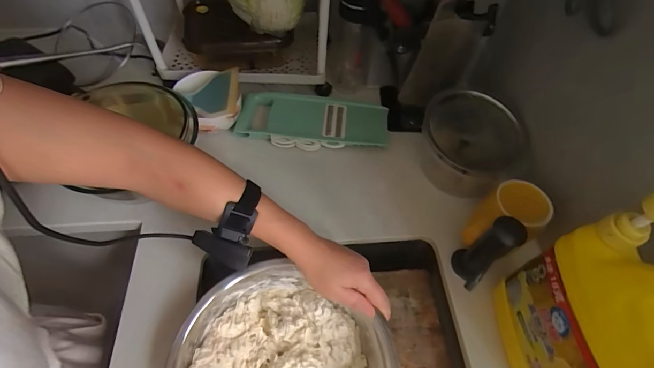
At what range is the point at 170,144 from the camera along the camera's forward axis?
343 mm

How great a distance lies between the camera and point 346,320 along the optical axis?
44.7 cm

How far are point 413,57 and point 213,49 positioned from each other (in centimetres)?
34.2

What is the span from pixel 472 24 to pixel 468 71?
14.4 centimetres

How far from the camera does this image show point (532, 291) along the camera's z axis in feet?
1.26

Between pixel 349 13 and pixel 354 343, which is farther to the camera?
pixel 349 13

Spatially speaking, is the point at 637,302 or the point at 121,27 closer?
the point at 637,302

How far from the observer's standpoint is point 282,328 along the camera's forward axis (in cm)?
40.6

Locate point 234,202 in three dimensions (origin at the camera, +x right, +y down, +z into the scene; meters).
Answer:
(-0.102, 0.020, 0.370)

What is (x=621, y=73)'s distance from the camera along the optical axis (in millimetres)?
424

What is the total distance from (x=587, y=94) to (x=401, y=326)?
404mm

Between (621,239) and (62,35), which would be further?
(62,35)

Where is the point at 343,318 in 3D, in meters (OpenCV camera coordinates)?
(0.021, 0.178, 0.444)

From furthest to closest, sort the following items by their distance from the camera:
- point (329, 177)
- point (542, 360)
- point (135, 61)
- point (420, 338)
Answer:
1. point (135, 61)
2. point (329, 177)
3. point (420, 338)
4. point (542, 360)

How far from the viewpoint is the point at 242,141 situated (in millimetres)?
597

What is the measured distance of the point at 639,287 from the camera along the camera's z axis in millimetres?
279

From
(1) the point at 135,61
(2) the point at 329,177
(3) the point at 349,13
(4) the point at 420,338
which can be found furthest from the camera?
(1) the point at 135,61

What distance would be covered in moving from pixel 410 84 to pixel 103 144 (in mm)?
485

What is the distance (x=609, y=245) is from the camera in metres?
0.30

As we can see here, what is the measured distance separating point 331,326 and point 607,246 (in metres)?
0.31

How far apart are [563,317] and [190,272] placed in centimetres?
45.0

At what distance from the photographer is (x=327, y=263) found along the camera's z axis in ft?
1.29

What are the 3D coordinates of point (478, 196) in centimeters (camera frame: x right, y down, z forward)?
(23.9, 2.1, 54.0)
